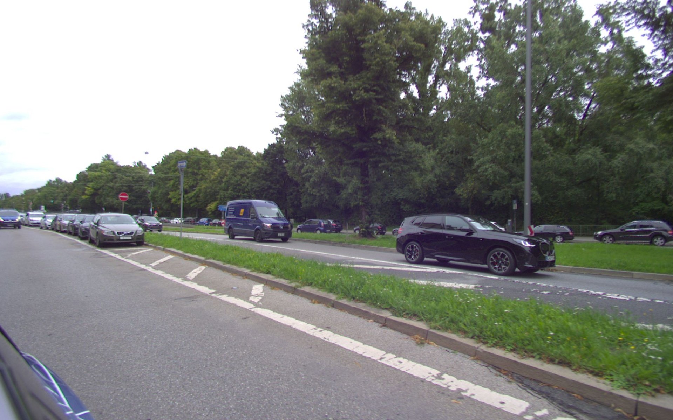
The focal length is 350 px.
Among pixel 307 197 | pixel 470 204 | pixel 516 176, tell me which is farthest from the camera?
pixel 307 197

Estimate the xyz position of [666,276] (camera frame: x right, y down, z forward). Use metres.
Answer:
(8.70, 1.71, 9.07)

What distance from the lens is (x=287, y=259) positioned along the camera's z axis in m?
8.50

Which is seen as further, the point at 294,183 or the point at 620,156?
the point at 294,183

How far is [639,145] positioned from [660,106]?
765 inches

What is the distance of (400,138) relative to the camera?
65.4ft

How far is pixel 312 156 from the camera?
56068 mm

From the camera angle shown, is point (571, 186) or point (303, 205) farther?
point (303, 205)

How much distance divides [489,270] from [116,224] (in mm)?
15229

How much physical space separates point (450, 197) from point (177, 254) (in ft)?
124

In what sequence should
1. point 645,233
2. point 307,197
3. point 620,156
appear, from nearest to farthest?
1. point 645,233
2. point 620,156
3. point 307,197

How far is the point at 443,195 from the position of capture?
44973 millimetres

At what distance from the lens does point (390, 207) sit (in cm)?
4977

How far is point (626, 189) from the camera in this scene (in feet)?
100

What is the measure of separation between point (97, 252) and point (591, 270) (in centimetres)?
1648

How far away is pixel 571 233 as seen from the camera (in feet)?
92.0

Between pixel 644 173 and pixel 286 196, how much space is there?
156 ft

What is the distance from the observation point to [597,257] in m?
11.5

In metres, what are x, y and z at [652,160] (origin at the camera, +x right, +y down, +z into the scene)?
(27.12, -3.94, 29.53)

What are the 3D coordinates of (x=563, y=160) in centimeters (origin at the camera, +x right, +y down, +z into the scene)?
(2353, -480, 3551)

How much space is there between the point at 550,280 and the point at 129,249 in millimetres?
14410

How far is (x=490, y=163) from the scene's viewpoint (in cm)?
3447

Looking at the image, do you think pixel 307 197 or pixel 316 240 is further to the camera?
pixel 307 197
